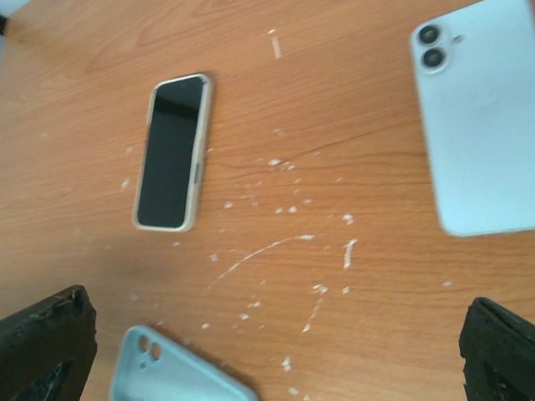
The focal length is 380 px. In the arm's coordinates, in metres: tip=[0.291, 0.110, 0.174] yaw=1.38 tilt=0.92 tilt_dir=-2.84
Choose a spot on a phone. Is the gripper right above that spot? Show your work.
Phone: at (499, 149)
Going straight down, the gripper lands at: (429, 297)
Offset right in the picture: about 0.050 m
Offset up in the picture: about 0.082 m
Picture right, in the arm's axes = (cos(yaw), sin(yaw)) = (cos(1.38), sin(1.38)) = (0.190, 0.982)
Picture up, in the arm's axes = (-sin(yaw), cos(yaw)) = (-0.982, 0.190)
Move = offset right * picture right + offset up * picture up = 0.050 * (0.190, 0.982) + 0.082 * (-0.982, 0.190) = (-0.071, 0.065) m
Target = tip + move = (0.291, 0.110) + (-0.071, 0.065) = (0.220, 0.175) m
Distance to move = sqrt((-0.071)^2 + 0.065^2) = 0.096 m
Lined up (within 0.02 m)? 0.096 >= 0.02, so no
